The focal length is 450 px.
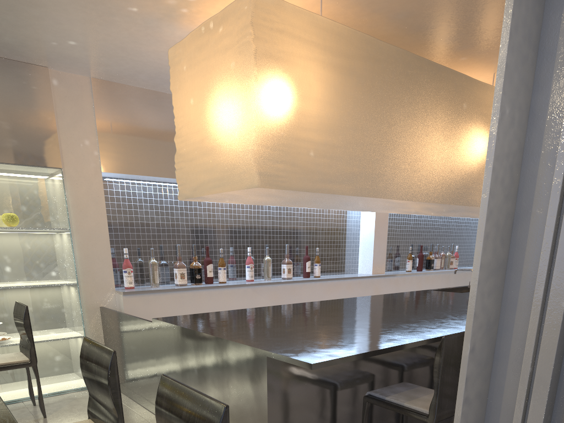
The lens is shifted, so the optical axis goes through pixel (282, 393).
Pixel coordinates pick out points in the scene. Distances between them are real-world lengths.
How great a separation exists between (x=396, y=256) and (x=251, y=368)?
2.54m

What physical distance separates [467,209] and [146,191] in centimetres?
171

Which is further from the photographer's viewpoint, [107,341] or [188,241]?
[188,241]

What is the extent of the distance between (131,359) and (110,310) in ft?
0.82

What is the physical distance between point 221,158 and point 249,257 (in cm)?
117

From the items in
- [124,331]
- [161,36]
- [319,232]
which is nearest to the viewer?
[161,36]

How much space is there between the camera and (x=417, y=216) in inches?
132

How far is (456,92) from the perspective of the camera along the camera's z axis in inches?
61.2

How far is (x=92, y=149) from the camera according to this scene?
5.94ft

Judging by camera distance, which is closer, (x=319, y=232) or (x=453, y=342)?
(x=453, y=342)

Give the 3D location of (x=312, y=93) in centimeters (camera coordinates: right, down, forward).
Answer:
(8, -79, 120)

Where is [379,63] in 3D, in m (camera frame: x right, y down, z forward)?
(0.28, -0.96, 1.32)

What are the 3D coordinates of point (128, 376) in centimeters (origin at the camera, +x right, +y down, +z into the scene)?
(-63, -7, 187)

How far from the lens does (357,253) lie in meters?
3.06

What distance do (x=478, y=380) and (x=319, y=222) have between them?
7.82 ft

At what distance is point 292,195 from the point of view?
176 cm

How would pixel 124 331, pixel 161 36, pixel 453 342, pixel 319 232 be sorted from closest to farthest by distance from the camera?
pixel 453 342, pixel 161 36, pixel 124 331, pixel 319 232

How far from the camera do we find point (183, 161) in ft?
4.60

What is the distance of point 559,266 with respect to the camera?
49 centimetres

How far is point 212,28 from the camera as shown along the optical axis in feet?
3.85

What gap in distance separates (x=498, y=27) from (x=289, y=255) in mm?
1498

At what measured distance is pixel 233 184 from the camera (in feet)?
4.02

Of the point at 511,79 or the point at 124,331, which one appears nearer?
the point at 511,79
